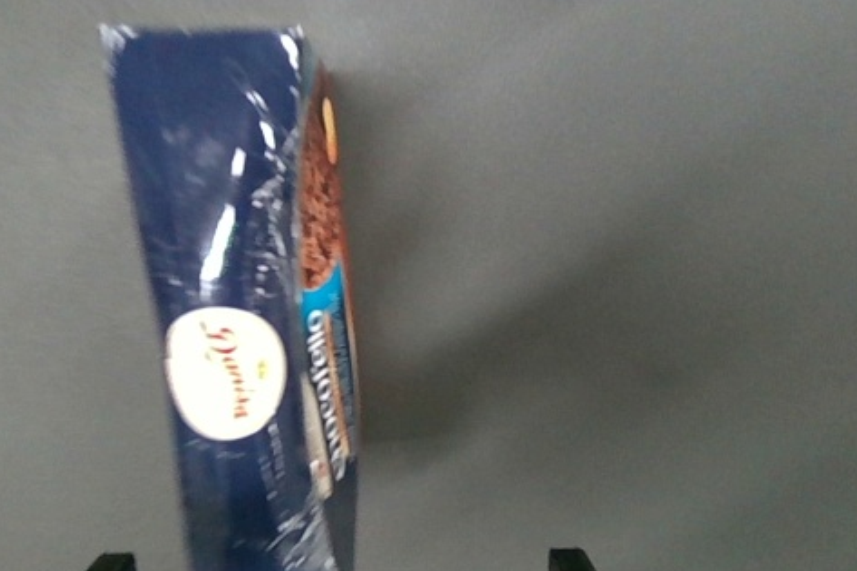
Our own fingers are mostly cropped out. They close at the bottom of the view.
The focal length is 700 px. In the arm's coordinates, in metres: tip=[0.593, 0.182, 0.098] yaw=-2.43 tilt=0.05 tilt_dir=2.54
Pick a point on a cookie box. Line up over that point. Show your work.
Cookie box: pixel (240, 408)
Spot straight below the gripper: (337, 551)
Offset right in the image ≈ -0.016 m
Offset up in the image ≈ 0.041 m
Image right, in the arm's axes = (cos(yaw), sin(yaw)) = (cos(-2.43), sin(-2.43)) = (-0.757, -0.653)
Image up, in the arm's axes = (-sin(yaw), cos(yaw)) = (0.653, -0.757)
Move = offset right × image right + offset up × image up = -0.016 × (-0.757, -0.653) + 0.041 × (0.653, -0.757) = (0.039, -0.021) m
Goal = tip + move = (0.593, 0.182) + (0.039, -0.021) = (0.632, 0.161) m
Distance to move = √(0.039² + (-0.021)²) = 0.044 m
Already lined up (within 0.02 m)? 0.044 ≥ 0.02, so no
